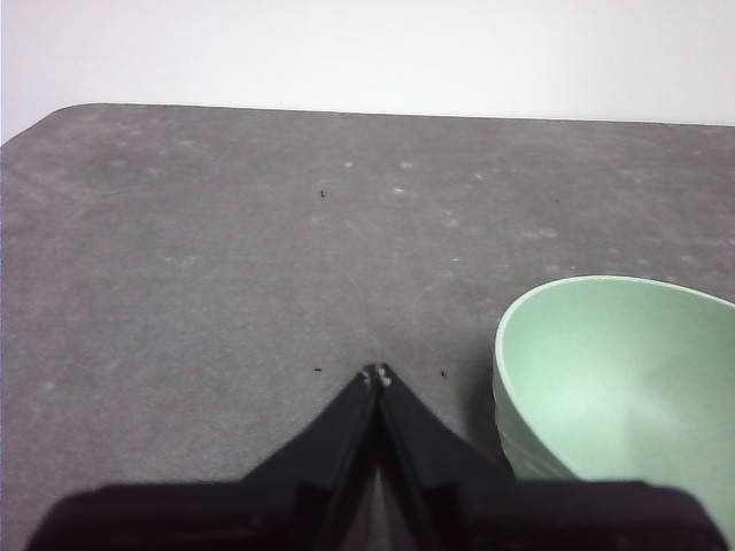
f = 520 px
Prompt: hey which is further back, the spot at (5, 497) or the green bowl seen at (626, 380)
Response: the green bowl seen at (626, 380)

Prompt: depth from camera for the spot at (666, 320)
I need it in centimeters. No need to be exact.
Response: about 27 centimeters

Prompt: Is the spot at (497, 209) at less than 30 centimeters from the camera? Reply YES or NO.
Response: NO

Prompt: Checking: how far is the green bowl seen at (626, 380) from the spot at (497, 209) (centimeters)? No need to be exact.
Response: about 26 centimeters

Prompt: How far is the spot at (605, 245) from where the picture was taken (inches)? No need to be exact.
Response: about 18 inches

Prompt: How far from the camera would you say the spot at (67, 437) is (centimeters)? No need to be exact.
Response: about 26 centimeters

